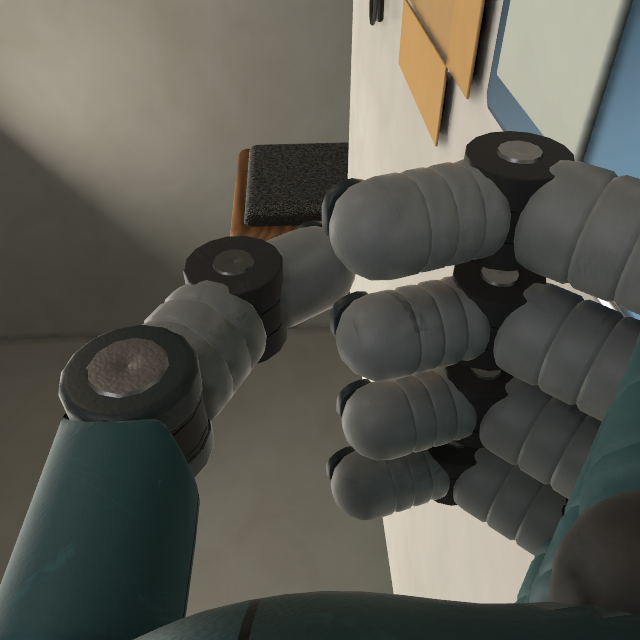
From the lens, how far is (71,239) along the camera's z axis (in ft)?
10.913

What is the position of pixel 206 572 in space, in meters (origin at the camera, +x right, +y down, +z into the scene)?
(-0.502, 1.117, 2.660)

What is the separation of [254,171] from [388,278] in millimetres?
1764

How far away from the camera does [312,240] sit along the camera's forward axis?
13.1 centimetres

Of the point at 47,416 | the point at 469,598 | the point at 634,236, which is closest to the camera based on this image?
the point at 634,236

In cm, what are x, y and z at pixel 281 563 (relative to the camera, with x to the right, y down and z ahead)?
(-17.2, 108.9, 269.0)

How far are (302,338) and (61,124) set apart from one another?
70.44 inches

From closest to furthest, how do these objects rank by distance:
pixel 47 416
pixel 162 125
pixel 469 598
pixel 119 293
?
pixel 469 598 < pixel 162 125 < pixel 47 416 < pixel 119 293

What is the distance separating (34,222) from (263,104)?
55.63 inches

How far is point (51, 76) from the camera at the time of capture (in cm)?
274.6

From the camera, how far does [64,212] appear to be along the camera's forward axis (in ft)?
10.540

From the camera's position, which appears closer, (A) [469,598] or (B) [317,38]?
(A) [469,598]

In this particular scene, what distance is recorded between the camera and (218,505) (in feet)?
9.540

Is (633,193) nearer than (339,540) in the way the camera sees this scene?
Yes

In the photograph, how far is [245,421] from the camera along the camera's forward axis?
3292 millimetres

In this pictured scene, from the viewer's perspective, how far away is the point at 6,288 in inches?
138.74

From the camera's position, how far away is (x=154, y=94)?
111.23 inches

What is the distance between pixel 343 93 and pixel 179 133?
824 millimetres

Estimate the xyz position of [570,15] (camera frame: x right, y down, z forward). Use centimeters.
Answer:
(6.2, -7.5, 14.9)

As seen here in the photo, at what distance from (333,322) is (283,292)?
22 mm

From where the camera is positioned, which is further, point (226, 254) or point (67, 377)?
point (226, 254)

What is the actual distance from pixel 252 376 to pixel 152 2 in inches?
77.80

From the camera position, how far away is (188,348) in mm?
104
